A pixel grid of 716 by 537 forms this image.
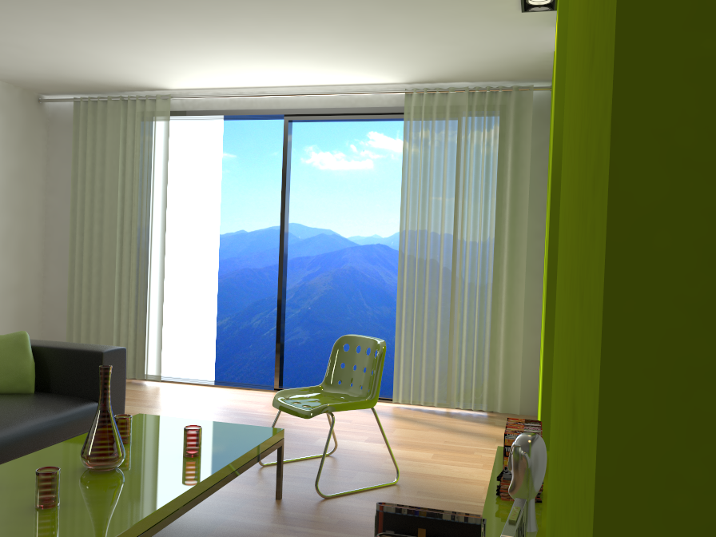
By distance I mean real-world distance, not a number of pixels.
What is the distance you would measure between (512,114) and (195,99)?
9.26 feet

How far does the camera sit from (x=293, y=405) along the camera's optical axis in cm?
374

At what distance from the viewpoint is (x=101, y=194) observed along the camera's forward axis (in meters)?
6.51

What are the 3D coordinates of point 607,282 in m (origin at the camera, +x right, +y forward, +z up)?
(0.15, 0.42, -0.01)

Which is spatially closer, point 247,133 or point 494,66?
point 494,66

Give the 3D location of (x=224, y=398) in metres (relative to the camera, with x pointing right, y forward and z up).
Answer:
(-1.10, 5.86, -1.08)

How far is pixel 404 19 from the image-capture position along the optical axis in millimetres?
4239

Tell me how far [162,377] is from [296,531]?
3852 millimetres

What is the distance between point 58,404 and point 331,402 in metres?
1.45

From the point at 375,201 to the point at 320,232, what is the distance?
109 cm

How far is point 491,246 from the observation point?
18.4 ft

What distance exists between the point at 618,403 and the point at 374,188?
12.0m

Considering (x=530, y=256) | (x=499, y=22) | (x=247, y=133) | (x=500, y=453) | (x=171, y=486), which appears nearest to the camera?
(x=171, y=486)

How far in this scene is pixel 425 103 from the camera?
5728mm

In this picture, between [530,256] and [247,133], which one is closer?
[530,256]

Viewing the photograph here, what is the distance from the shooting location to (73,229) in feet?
21.6

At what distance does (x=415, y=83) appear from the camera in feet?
18.9

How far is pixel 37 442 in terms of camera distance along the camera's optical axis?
11.2ft

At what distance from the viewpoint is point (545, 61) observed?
502cm

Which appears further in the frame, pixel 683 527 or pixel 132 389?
pixel 132 389

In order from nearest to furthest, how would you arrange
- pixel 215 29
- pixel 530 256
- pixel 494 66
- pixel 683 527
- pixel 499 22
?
1. pixel 683 527
2. pixel 499 22
3. pixel 215 29
4. pixel 494 66
5. pixel 530 256

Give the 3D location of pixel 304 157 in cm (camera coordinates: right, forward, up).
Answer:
(-94, 1239, 195)

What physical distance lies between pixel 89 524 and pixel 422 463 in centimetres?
239
